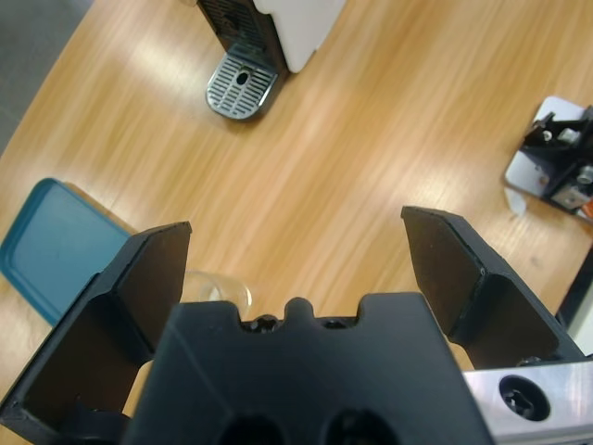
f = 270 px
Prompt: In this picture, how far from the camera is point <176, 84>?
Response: 15.5 inches

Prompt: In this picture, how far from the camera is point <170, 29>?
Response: 16.0 inches

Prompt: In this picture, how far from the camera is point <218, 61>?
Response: 15.2 inches

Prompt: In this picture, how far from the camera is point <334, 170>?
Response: 13.2 inches

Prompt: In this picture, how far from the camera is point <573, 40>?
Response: 11.8 inches

